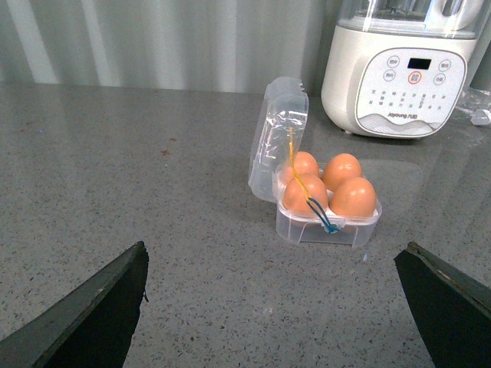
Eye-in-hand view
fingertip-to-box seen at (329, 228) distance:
0.190 m.
